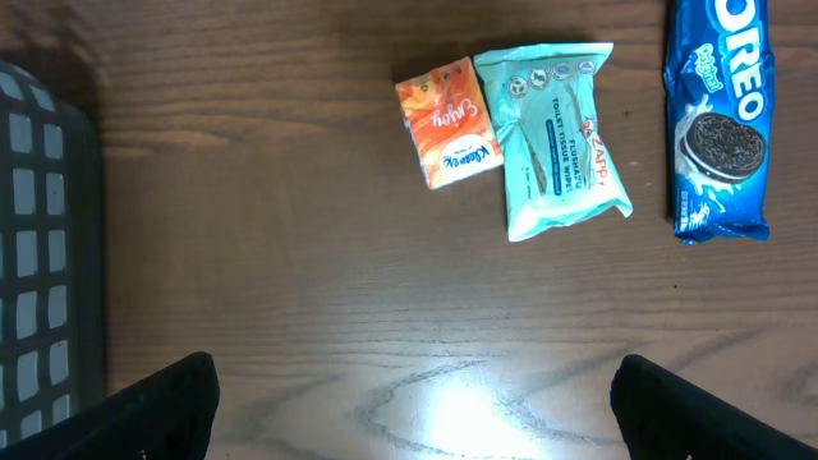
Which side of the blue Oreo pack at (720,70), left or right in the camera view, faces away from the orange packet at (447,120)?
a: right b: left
a
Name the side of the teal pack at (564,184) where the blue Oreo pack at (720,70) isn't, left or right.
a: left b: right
a
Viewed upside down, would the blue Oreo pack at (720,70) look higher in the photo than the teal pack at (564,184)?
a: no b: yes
a
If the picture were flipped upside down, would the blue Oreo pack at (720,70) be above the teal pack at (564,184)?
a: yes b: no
b
